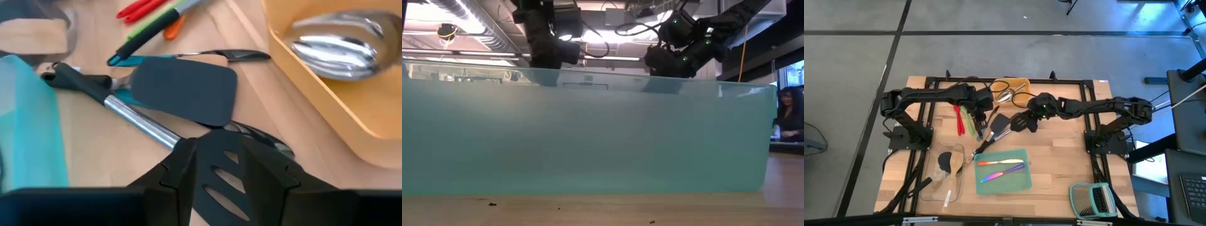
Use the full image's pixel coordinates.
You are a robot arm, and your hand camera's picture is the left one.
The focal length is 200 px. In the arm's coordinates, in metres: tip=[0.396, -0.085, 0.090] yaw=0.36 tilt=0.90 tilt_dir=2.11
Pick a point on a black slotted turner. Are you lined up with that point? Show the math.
Black slotted turner: at (216, 179)
Spot straight below the gripper: (233, 179)
Gap right in the picture ≈ -0.015 m
Gap up in the picture ≈ 0.002 m
Picture right, in the arm's axes = (cos(yaw), sin(yaw)) = (cos(0.36), sin(0.36)) = (0.936, 0.352)
Picture up, in the arm's axes = (-sin(yaw), cos(yaw)) = (-0.352, 0.936)
Move = gap right × picture right + gap up × picture up = -0.015 × (0.936, 0.352) + 0.002 × (-0.352, 0.936) = (-0.015, -0.003) m
Goal = tip + move = (0.396, -0.085) + (-0.015, -0.003) = (0.381, -0.088) m
Distance to move = √((-0.015)² + (-0.003)²) = 0.015 m
Lined up (within 0.02 m)? 0.015 < 0.02, so yes
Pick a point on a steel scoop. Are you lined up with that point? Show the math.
Steel scoop: at (340, 43)
Spot straight below the gripper: (233, 179)
Gap right in the picture ≈ 0.117 m
Gap up in the picture ≈ 0.121 m
Picture right, in the arm's axes = (cos(yaw), sin(yaw)) = (cos(0.36), sin(0.36)) = (0.936, 0.352)
Picture up, in the arm's axes = (-sin(yaw), cos(yaw)) = (-0.352, 0.936)
Move = gap right × picture right + gap up × picture up = 0.117 × (0.936, 0.352) + 0.121 × (-0.352, 0.936) = (0.067, 0.154) m
Goal = tip + move = (0.396, -0.085) + (0.067, 0.154) = (0.463, 0.069) m
Distance to move = √(0.067² + 0.154²) = 0.168 m
Lined up (within 0.02 m)? 0.168 ≥ 0.02, so no
